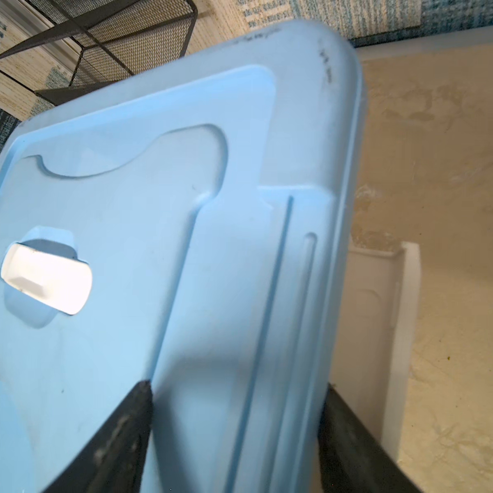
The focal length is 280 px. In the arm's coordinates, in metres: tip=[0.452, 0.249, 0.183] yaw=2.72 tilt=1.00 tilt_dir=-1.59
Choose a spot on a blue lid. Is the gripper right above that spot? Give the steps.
Blue lid: at (184, 178)
Where the gripper would land: (230, 401)
Offset right in the picture ≈ -0.011 m
Offset up in the picture ≈ 0.079 m
Picture right, in the arm's axes = (cos(yaw), sin(yaw)) = (cos(2.72), sin(2.72)) = (-0.912, 0.409)
Picture up, in the arm's axes = (-sin(yaw), cos(yaw)) = (-0.409, -0.912)
Move = offset right × picture right + offset up × picture up = -0.011 × (-0.912, 0.409) + 0.079 × (-0.409, -0.912) = (-0.022, -0.077) m
New position = tip + move = (0.452, 0.249) + (-0.022, -0.077) = (0.430, 0.172) m
Distance to move = √((-0.022)² + (-0.077)²) = 0.080 m
Lined up (within 0.02 m)? 0.080 ≥ 0.02, so no
